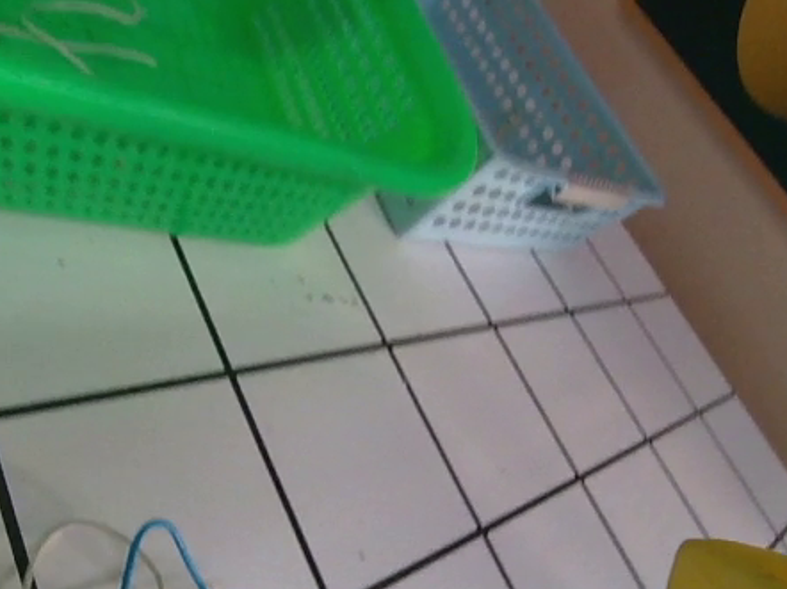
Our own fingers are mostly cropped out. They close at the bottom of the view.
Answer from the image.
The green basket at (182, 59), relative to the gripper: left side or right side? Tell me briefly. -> My answer: left.
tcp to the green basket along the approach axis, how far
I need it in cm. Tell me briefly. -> 33.0 cm more.
